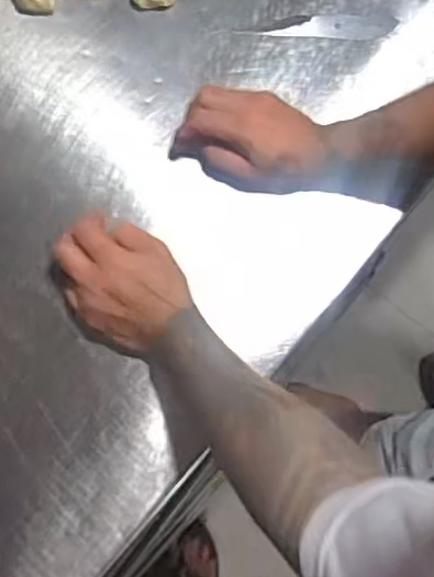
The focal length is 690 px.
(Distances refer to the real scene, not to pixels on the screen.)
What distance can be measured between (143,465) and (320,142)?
33.3 centimetres

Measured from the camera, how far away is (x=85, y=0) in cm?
69.6

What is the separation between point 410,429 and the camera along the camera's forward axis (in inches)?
35.00

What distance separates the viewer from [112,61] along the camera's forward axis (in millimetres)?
690

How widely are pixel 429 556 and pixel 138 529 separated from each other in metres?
0.371

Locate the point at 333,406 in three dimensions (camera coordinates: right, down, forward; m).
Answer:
(0.237, 0.235, 1.428)

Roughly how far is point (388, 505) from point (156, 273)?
30.0 centimetres

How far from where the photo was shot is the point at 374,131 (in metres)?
0.584

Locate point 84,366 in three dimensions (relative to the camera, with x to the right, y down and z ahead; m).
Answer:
(-0.123, 0.070, 0.653)

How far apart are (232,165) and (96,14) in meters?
0.224

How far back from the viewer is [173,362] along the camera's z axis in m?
0.567

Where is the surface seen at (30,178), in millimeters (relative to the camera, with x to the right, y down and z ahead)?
(-183, -110, 674)

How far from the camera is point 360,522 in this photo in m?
0.365

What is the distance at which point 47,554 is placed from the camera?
632mm

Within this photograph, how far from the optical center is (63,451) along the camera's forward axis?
0.645 metres

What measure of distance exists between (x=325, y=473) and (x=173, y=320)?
0.668ft

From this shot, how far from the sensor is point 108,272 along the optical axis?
60.2 cm
